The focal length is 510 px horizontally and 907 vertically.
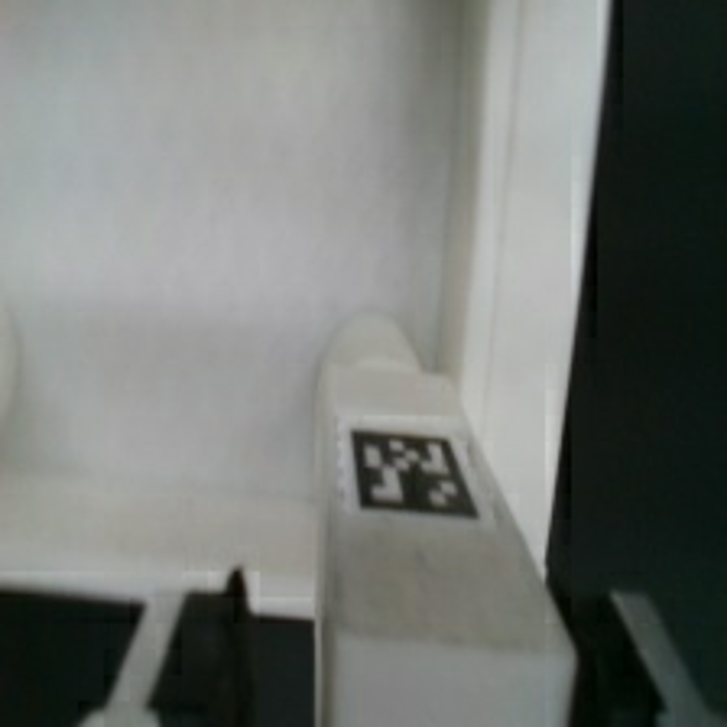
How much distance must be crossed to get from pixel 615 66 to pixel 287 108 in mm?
93

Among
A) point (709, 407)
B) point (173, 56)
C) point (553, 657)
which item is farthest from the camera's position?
point (709, 407)

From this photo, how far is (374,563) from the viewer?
2.99 inches

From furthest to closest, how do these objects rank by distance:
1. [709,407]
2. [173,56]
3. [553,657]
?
[709,407], [173,56], [553,657]

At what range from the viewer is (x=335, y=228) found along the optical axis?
0.15 metres

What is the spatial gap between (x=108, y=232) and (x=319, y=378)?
0.06 m

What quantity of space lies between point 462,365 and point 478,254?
0.02 metres

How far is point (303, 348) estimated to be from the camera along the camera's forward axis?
0.497 feet

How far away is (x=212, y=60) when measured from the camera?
137 mm

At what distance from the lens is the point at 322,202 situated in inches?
5.72

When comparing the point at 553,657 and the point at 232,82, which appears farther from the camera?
the point at 232,82

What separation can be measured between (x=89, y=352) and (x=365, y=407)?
0.282ft

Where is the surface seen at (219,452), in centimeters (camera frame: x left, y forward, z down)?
(4.5, 15.4, 1.6)

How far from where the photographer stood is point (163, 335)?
0.15 metres

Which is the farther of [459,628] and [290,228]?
[290,228]

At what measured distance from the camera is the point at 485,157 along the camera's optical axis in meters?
0.12

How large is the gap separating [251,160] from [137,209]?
32 mm

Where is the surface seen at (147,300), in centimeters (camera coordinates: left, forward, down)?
(6.2, 14.5, -0.9)

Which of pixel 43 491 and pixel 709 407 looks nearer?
pixel 43 491

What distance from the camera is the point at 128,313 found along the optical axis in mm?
145

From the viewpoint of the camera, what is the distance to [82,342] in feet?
0.48

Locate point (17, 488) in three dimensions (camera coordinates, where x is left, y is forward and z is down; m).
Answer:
(0.099, 0.145, 0.021)
